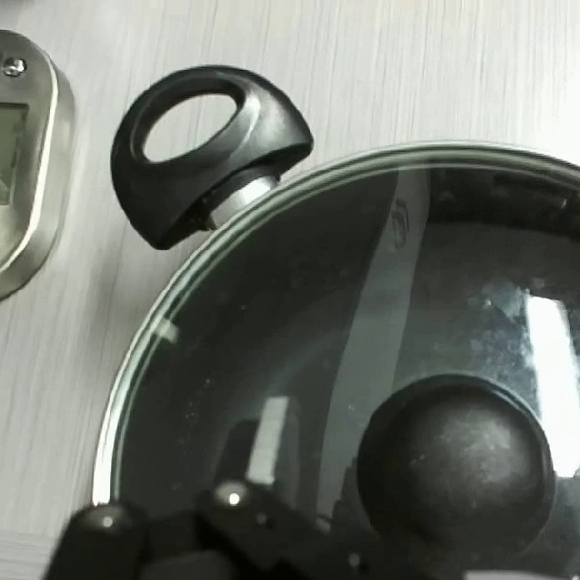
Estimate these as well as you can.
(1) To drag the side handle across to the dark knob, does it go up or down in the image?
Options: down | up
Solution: down
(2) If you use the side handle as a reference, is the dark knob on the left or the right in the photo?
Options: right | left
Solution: right
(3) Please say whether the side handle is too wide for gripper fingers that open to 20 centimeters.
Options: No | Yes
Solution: No
